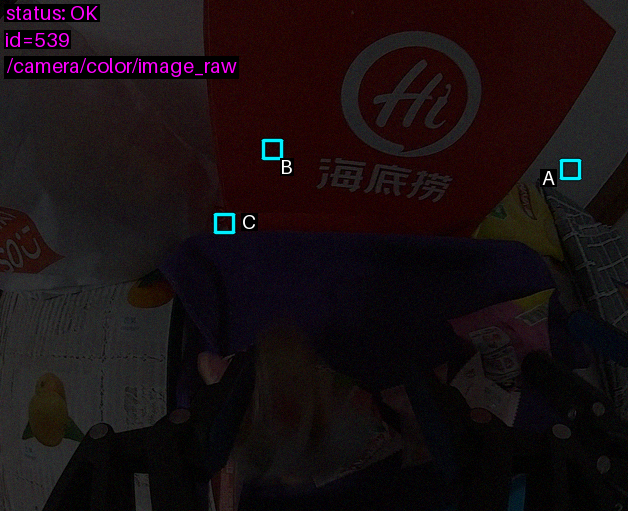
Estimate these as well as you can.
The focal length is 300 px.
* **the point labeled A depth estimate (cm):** 34
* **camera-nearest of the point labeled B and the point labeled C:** point labeled B
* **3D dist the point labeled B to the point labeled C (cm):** 11
